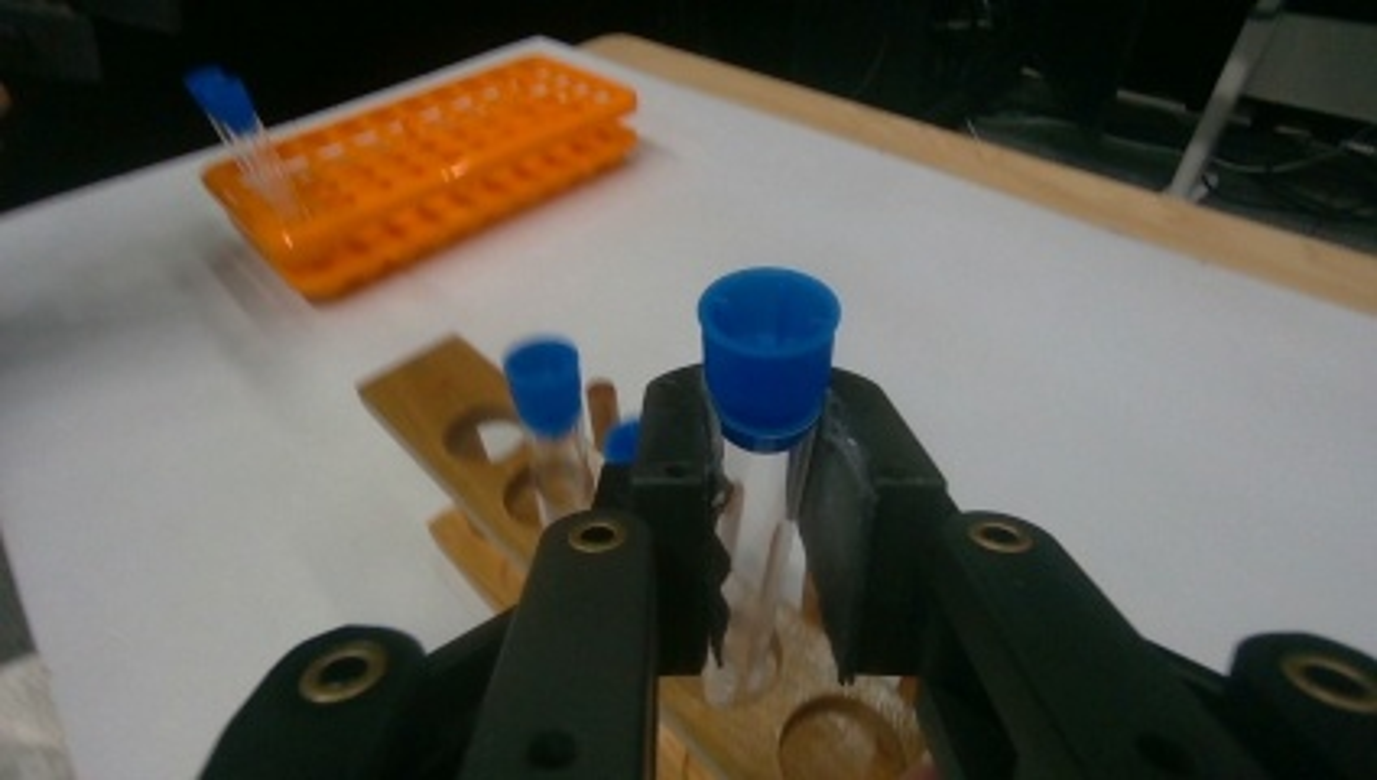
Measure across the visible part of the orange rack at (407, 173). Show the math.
Actual size ≈ 23.8 cm
Opposite edges: (250, 239), (634, 98)
Size in the image = √((634 − 250)² + (239 − 98)²) = 409 px
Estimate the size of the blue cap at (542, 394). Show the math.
Actual size ≈ 2.1 cm
Opposite edges: (542, 339), (542, 433)
Size in the image = 433 − 339 = 94 px
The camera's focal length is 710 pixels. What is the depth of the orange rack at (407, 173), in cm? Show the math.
Depth = focal length × actual size ÷ size in the image = 710 × 23.8 ÷ 409 = 41.3 cm
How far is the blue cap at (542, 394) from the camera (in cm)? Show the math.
Depth = focal length × actual size ÷ size in the image = 710 × 2.1 ÷ 94 = 15.9 cm
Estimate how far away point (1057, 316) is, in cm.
34.6
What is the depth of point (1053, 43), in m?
1.800
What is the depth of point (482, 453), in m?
0.193
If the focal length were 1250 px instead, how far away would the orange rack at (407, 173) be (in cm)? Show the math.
Depth = focal length × actual size ÷ size in the image = 1250 × 23.8 ÷ 409 = 72.7 cm
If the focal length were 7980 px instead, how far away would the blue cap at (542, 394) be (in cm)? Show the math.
Depth = focal length × actual size ÷ size in the image = 7980 × 2.1 ÷ 94 = 178.3 cm
